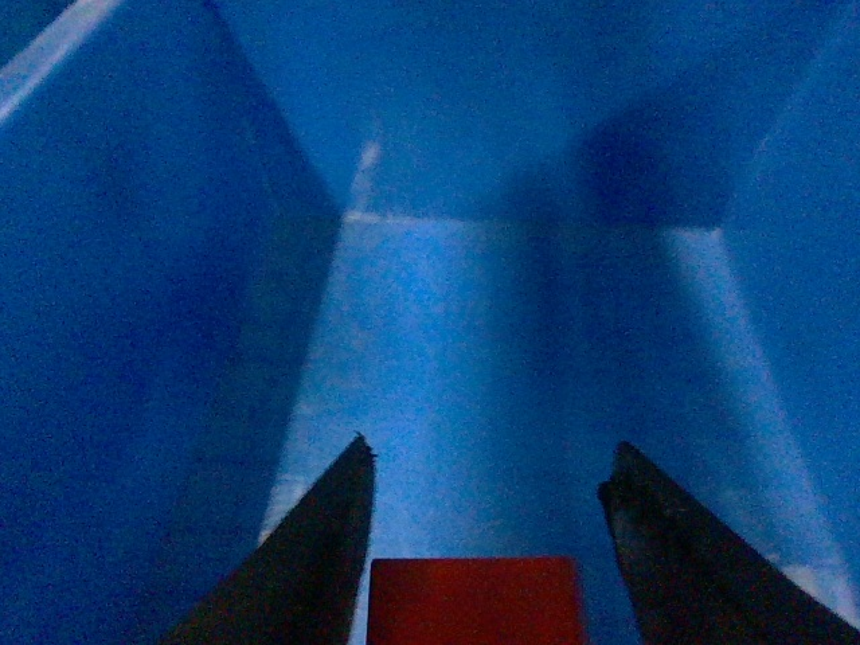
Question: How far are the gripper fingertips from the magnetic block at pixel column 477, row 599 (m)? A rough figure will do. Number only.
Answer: 0.03

